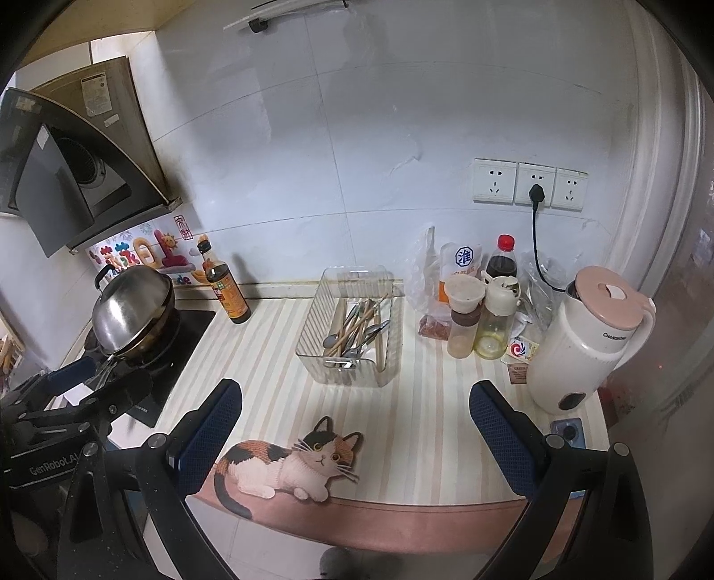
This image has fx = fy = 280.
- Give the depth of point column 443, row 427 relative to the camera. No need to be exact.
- roughly 427 mm
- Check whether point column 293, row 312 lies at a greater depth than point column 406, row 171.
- yes
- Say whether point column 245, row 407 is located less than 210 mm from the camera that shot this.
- no
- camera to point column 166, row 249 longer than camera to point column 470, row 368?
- yes
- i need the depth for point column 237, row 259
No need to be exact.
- roughly 689 mm
